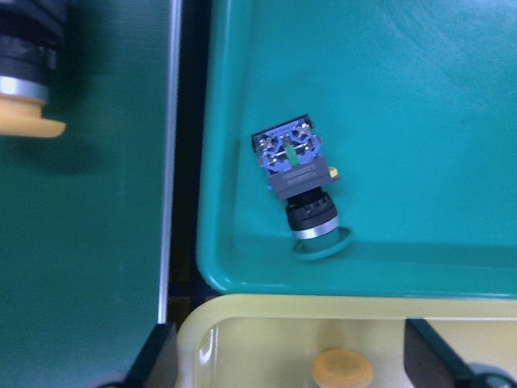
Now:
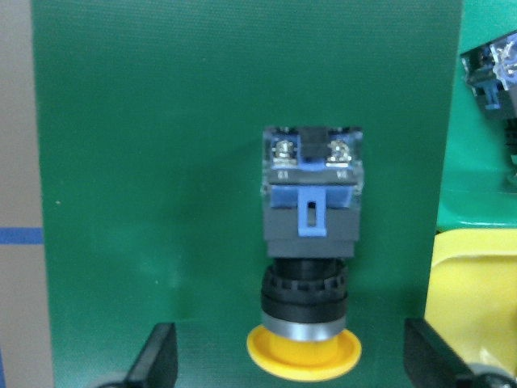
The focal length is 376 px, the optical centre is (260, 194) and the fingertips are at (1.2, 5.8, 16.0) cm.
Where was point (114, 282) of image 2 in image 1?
out of view
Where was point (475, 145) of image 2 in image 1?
[270, 214]
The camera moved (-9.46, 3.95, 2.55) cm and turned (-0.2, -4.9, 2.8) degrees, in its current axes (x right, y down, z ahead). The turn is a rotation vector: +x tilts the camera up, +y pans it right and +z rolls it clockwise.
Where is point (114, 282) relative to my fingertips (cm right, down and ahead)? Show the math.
Match in image 1: out of view, so can't triangulate
Estimated depth ≈ 14.5 cm
Right of the camera = (x - centre x) · depth / focal length = (114 - 260) · 14.5 / 376 = -5.6 cm
Down from the camera = (y - centre y) · depth / focal length = (282 - 194) · 14.5 / 376 = 3.4 cm
From the fingertips = (right, down, depth) - fingertips = (-5.6, 3.4, 14.5) - (1.2, 5.8, 16.0) = (-6.8, -2.4, -1.5) cm
Is that point where the fingertips would close? no
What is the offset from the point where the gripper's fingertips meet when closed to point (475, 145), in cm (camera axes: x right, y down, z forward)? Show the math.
Match in image 1: (270, 214)
Lens distortion: small
With the camera's turn undone = (270, 214) rotated by (0.2, 4.9, -2.8) degrees = (303, 211)
Shift in x = 303 - 475 = -172 px
Pixels from centre = 303 - 260 = 43 px
Depth = (focal length · move right - pixels from centre · move ahead) / shift = (376 · (-9.46) - 43 · 2.55) / (-172) = (-3556.96 - 109.65) / (-172) = -3666.61 / (-172) = 21.3 cm
Right of the camera = (x - centre x) · depth / focal length = (475 - 260) · 21.3 / 376 = 12.2 cm
Down from the camera = (y - centre y) · depth / focal length = (145 - 194) · 21.3 / 376 = -2.8 cm
From the fingertips = (right, down, depth) - fingertips = (12.2, -2.8, 21.3) - (1.2, 5.8, 16.0) = (11.0, -8.6, 5.3) cm
Is that point where the fingertips would close? no
